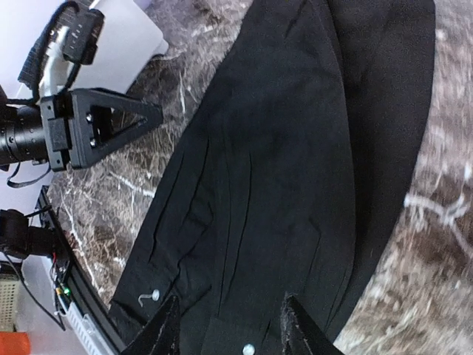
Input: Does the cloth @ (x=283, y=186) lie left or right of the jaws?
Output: right
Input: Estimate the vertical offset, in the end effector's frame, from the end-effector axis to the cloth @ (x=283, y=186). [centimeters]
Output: down: 2.4 cm
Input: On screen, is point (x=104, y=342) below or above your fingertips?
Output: below
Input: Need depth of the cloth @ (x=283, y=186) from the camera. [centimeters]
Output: 24.0 cm
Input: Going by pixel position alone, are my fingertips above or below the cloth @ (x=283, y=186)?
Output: below
